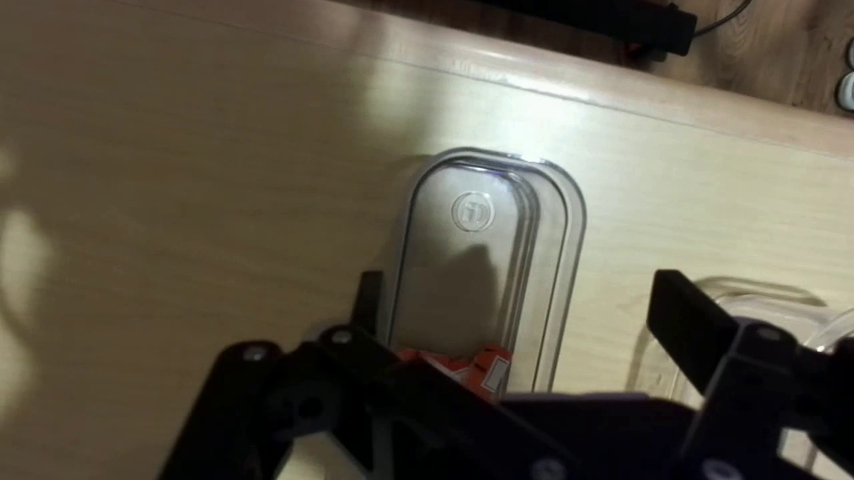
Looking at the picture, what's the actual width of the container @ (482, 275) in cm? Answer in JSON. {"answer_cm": 10.0}
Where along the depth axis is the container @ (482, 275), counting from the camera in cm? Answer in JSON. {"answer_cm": 26.8}
